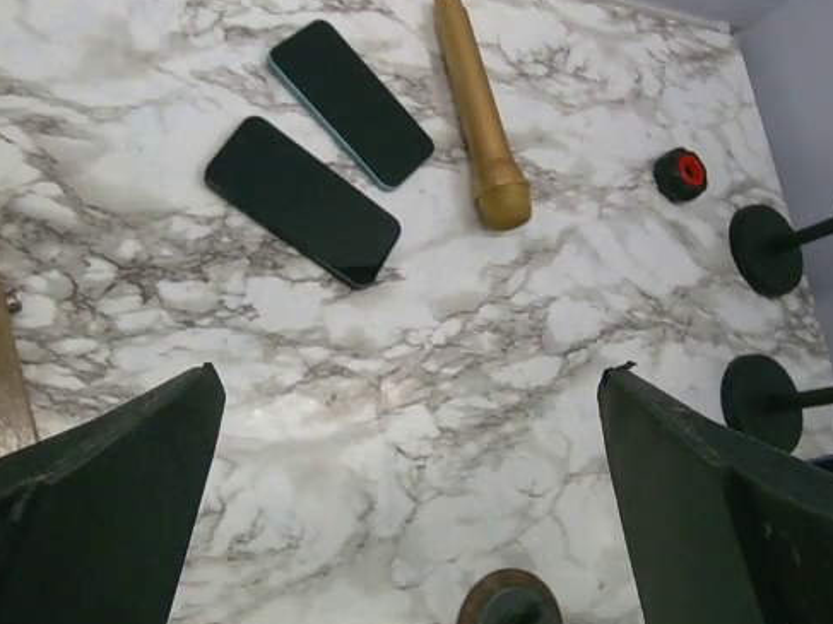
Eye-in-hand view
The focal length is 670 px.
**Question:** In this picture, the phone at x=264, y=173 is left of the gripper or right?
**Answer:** left

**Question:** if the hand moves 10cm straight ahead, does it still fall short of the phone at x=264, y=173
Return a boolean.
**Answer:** true

